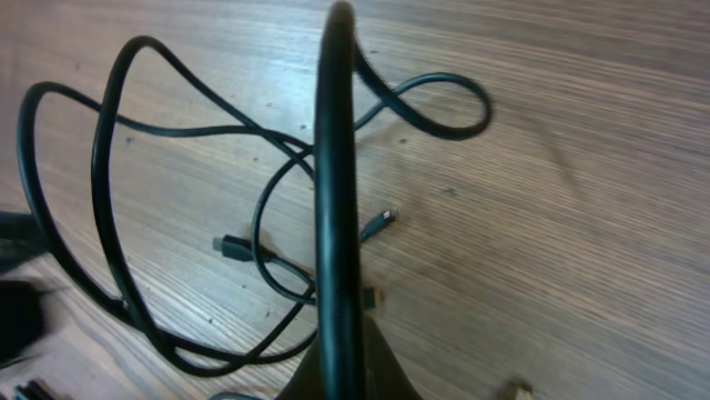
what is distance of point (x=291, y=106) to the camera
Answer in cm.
The estimated depth of point (x=291, y=106) from the camera is 29.9 cm.
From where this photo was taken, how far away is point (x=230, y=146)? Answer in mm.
Point (x=230, y=146) has a depth from the camera of 324 mm.
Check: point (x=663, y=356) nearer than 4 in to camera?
No
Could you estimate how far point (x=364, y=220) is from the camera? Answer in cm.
Point (x=364, y=220) has a depth from the camera of 27.7 cm.
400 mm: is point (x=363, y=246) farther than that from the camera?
No
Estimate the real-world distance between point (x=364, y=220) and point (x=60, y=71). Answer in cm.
The Euclidean distance from point (x=364, y=220) to point (x=60, y=71) measures 41.0 cm.
